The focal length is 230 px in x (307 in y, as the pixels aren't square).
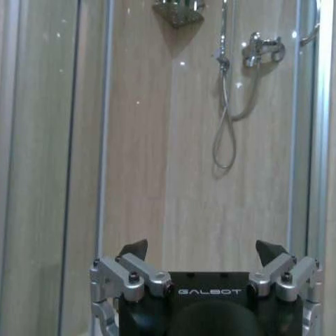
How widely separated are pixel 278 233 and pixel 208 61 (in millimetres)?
816

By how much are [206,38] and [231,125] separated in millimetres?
444

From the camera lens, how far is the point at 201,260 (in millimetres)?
1267

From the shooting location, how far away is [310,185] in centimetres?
62.5

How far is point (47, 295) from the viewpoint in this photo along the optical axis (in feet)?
2.956

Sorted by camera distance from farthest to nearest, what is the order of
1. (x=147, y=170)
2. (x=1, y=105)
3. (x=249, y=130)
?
(x=147, y=170) > (x=249, y=130) > (x=1, y=105)

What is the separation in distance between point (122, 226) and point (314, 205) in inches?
35.20

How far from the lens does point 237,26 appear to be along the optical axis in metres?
1.233

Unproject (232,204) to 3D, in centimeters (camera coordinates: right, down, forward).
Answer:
(34.3, 14.3, 118.3)

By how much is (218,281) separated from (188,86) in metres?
1.333

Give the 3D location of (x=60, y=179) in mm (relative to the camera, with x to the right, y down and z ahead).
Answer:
(-421, 34, 946)

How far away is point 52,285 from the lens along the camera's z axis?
0.913m

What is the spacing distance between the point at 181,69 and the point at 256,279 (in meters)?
1.411

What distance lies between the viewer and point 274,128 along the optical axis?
1080mm

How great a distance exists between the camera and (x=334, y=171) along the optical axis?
0.910 meters

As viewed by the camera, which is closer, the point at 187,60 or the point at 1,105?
the point at 1,105

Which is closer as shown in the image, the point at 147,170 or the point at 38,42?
the point at 38,42

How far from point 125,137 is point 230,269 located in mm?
753

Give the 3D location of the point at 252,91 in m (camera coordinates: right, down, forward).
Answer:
(0.444, -0.302, 1.158)

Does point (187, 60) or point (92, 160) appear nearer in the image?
point (92, 160)

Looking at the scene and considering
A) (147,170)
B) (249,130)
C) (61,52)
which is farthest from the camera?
(147,170)

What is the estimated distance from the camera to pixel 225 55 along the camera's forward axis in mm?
1246

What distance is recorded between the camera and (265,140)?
1.103 m
